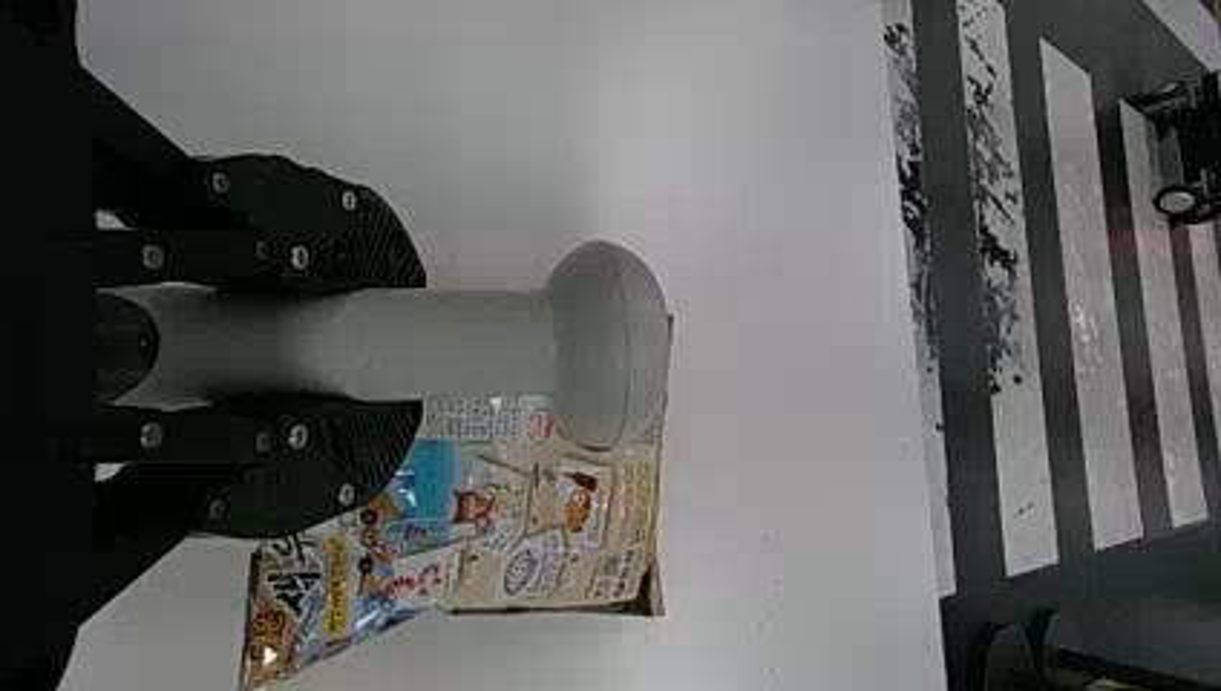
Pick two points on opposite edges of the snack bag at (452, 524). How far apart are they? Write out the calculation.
True span ≈ 18.6 cm
Edges: (252, 561), (657, 487)
Span in pixels = √((657 - 252)² + (561 - 487)²) = 412 px
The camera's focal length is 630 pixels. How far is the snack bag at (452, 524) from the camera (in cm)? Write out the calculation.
Distance from the camera = focal length × true span / span in pixels = 630 × 18.6 / 412 = 28.4 cm
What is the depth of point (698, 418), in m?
0.420
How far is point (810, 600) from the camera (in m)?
0.458
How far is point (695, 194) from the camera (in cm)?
44.4
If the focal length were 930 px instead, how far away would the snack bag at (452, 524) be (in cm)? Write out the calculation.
Distance from the camera = focal length × true span / span in pixels = 930 × 18.6 / 412 = 42.0 cm
